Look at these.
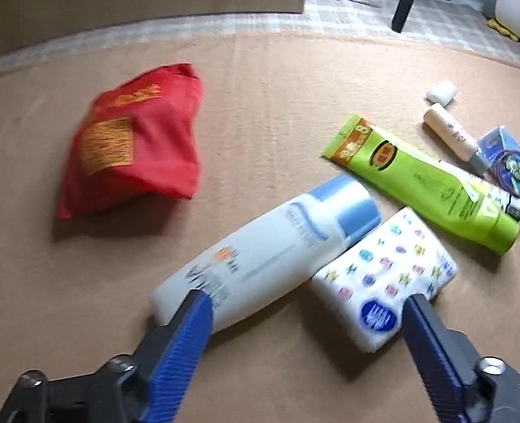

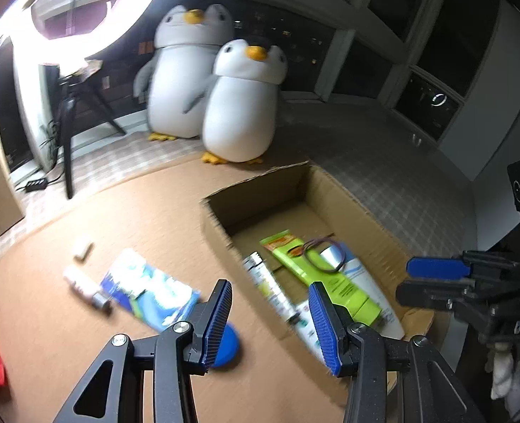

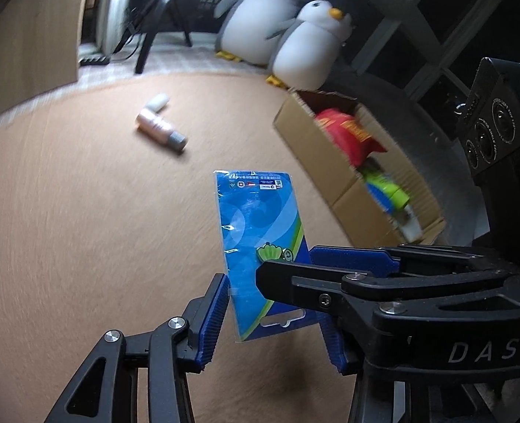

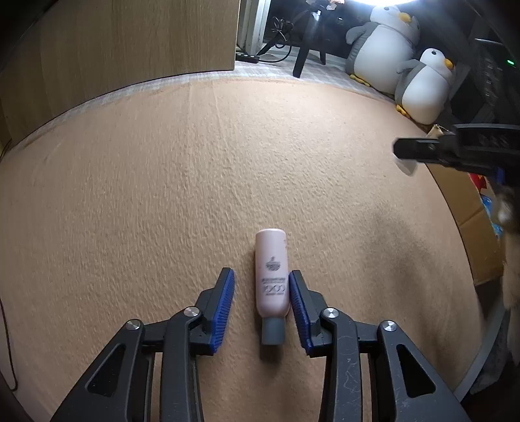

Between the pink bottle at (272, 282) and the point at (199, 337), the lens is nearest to the point at (199, 337).
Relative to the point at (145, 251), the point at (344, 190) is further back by 5 centimeters.
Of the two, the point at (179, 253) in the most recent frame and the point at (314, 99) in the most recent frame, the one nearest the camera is the point at (179, 253) in the most recent frame.
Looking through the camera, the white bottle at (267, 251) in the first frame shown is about 19 centimeters away.
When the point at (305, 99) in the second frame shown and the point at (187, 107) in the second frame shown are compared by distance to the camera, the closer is the point at (187, 107) in the second frame shown.
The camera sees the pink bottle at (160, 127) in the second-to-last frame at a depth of 22 centimeters.
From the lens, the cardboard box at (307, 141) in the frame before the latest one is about 28 centimeters away.
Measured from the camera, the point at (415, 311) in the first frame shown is 9 centimeters away.
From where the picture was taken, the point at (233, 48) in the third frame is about 40 centimeters away.
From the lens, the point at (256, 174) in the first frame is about 24 centimeters away.
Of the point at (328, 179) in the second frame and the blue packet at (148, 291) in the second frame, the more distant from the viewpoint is the point at (328, 179) in the second frame.
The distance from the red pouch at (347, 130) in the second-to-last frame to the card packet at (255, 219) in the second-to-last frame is 20 centimeters.
